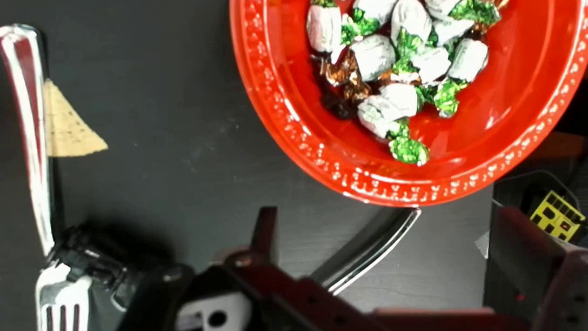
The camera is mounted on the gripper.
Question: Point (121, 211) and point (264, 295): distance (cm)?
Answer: about 15.5 centimetres

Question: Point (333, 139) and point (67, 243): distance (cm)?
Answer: about 14.0 centimetres

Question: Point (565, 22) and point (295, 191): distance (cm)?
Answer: about 15.7 centimetres

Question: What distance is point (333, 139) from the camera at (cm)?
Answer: about 18.0 centimetres

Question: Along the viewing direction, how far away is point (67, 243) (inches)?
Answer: about 7.8 inches

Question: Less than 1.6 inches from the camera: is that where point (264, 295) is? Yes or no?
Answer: no

